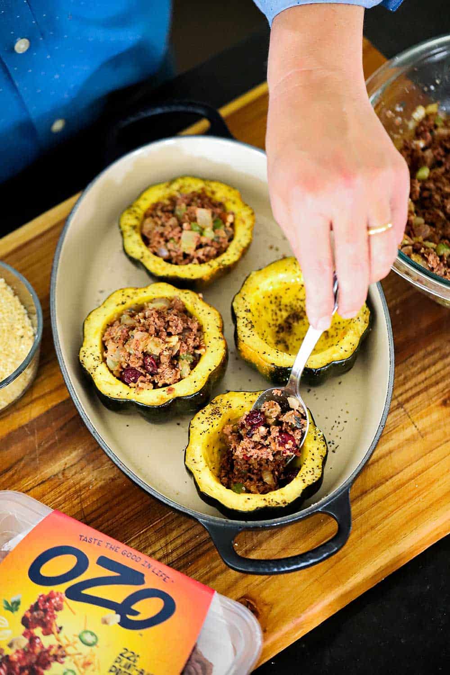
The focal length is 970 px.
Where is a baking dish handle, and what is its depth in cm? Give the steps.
Pixel: (290, 561)
Endpoints: (221, 556), (350, 529)
Span in pixels = sqrt((350 - 221)^2 + (556 - 529)^2) = 132 px
Physical span: about 9.4 cm
Distance = focal length * physical span / span in pixels = 970 * 9.4 / 132 = 69.1 cm
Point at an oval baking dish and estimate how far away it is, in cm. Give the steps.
Pixel: (128, 432)
Endpoints: (105, 172), (334, 550)
Span in pixels = sqrt((334 - 105)^2 + (550 - 172)^2) = 442 px
Physical span: about 36.6 cm
Distance = focal length * physical span / span in pixels = 970 * 36.6 / 442 = 80.3 cm
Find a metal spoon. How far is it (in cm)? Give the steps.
Pixel: (296, 374)
Endpoints: (286, 464), (335, 274)
Span in pixels = sqrt((335 - 286)^2 + (464 - 274)^2) = 196 px
Physical span: about 15.4 cm
Distance = focal length * physical span / span in pixels = 970 * 15.4 / 196 = 76.2 cm
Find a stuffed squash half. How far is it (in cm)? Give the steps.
Pixel: (154, 350)
Endpoints: (82, 345), (227, 357)
Span in pixels = sqrt((227 - 82)^2 + (357 - 345)^2) = 145 px
Physical span: about 11.6 cm
Distance = focal length * physical span / span in pixels = 970 * 11.6 / 145 = 77.6 cm
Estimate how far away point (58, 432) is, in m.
0.796
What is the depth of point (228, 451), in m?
0.755
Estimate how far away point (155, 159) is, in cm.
89.2
